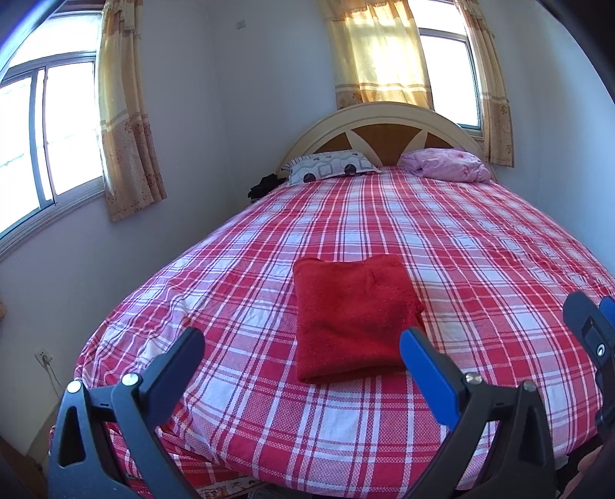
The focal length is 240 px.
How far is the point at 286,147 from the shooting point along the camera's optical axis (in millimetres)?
1883

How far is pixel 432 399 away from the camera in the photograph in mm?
68

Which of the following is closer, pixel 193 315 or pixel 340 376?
pixel 340 376

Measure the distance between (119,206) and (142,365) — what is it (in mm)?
1131

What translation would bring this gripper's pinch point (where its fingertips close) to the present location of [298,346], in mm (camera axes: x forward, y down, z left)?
(160, 75, 2)

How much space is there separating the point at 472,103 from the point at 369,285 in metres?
2.099

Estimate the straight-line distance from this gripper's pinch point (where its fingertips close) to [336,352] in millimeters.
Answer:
164

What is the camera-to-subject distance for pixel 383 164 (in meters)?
1.675

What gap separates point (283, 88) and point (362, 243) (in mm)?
1804

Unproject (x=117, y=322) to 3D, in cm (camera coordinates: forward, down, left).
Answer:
(41.0, 14.2, 42.7)

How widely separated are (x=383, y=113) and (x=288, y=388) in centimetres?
188.8

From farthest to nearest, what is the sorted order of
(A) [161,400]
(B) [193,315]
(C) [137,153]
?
(C) [137,153] > (B) [193,315] > (A) [161,400]

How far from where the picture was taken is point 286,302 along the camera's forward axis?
43.4 cm

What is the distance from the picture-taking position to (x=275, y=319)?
1.298ft

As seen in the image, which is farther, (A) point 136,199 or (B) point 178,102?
(B) point 178,102

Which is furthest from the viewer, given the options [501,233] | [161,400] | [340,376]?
[501,233]

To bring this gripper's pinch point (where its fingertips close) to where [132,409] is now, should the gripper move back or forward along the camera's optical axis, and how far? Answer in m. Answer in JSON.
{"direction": "back", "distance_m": 0.083}

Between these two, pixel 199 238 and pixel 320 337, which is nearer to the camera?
pixel 320 337

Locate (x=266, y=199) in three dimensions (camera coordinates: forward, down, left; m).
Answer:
(1.193, -0.328, 0.180)

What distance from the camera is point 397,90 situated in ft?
4.492

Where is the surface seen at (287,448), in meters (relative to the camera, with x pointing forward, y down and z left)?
(0.200, 0.207, 0.014)

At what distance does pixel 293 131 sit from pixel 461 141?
1403 mm

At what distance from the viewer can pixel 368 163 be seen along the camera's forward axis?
1.387 meters

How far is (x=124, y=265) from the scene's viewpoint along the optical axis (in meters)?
1.098

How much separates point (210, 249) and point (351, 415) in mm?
614

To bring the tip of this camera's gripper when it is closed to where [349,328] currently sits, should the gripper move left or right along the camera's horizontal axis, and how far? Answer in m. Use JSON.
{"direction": "right", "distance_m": 0.065}

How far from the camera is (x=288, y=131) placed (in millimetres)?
1811
